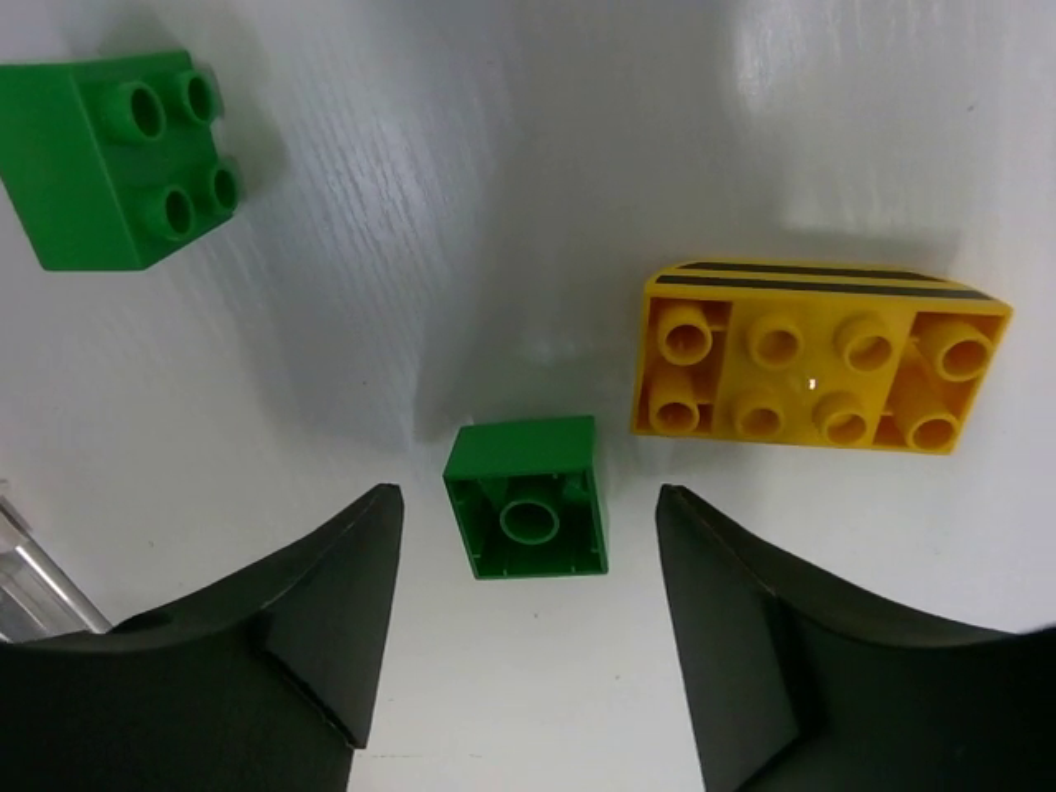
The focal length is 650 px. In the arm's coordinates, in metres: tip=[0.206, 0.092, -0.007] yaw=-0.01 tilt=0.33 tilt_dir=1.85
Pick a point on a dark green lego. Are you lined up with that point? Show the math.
Dark green lego: at (116, 174)
Spot straight below the gripper: (527, 498)
Offset right in the picture ≈ -0.063 m
Offset up in the picture ≈ 0.074 m
Picture right, in the arm's axes = (cos(yaw), sin(yaw)) = (cos(-0.01), sin(-0.01)) = (1.000, -0.010)
Picture up, in the arm's axes = (-sin(yaw), cos(yaw)) = (0.010, 1.000)
Move = offset right · picture right + offset up · picture up = -0.063 · (1.000, -0.010) + 0.074 · (0.010, 1.000) = (-0.062, 0.075) m
New position = tip + move = (0.206, 0.092) + (-0.062, 0.075) = (0.144, 0.167) m
Length of the move = √((-0.062)² + 0.075²) = 0.097 m
Lined up (within 0.02 m)? 0.097 ≥ 0.02, so no
